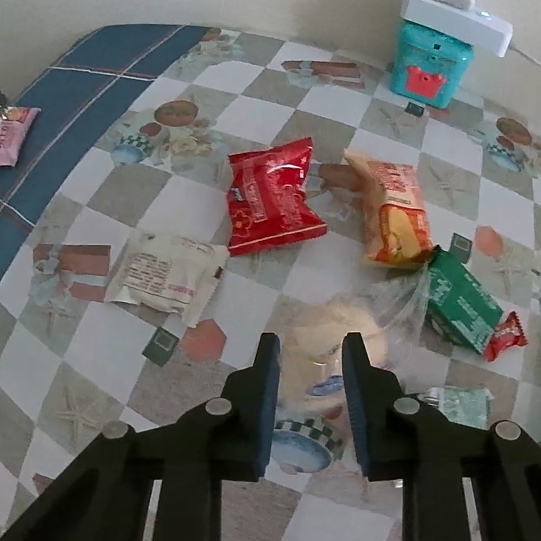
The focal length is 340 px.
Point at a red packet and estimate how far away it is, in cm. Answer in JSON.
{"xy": [272, 197], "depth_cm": 22.8}
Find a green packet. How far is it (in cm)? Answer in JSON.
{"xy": [460, 302], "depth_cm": 21.3}
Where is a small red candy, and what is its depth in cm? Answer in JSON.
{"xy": [506, 335], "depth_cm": 21.5}
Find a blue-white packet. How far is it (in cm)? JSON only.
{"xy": [166, 274], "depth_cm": 22.0}
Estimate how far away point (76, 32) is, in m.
0.46
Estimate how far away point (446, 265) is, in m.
0.22
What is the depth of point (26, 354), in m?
0.20
